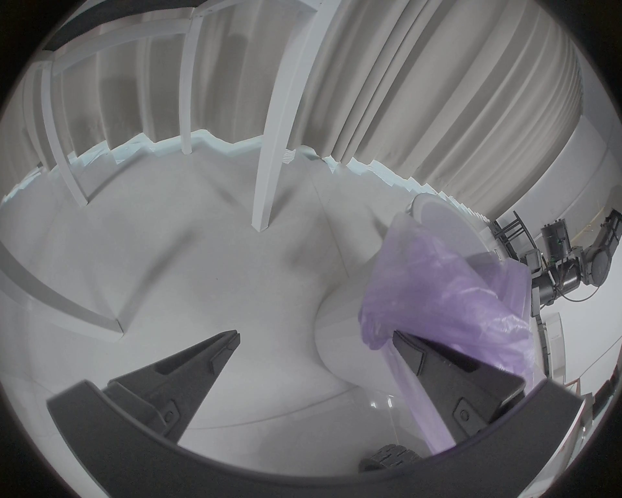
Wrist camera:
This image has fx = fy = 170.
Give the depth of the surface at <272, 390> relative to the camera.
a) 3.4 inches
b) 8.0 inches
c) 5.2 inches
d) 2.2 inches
b
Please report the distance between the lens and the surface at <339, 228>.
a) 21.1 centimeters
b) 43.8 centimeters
b
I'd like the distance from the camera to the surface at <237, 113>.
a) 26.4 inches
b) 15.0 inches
b
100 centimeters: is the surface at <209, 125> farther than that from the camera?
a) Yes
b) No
b
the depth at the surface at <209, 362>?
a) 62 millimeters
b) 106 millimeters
a
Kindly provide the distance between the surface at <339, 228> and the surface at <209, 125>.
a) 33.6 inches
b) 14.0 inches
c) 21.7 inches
c
